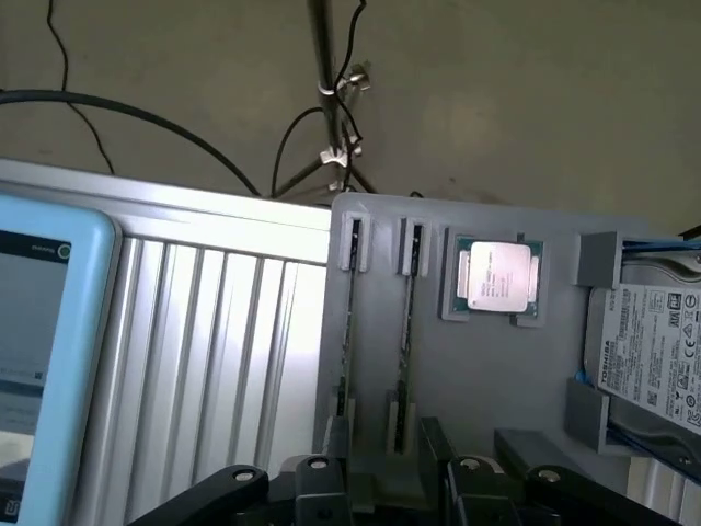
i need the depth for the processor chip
about 26.4 centimeters

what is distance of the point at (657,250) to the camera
about 22.3 centimeters

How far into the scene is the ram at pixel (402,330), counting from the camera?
about 27.6 centimeters

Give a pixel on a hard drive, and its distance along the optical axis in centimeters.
(657,351), 21.0 centimeters

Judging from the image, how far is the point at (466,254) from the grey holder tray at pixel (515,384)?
about 9.2 centimeters

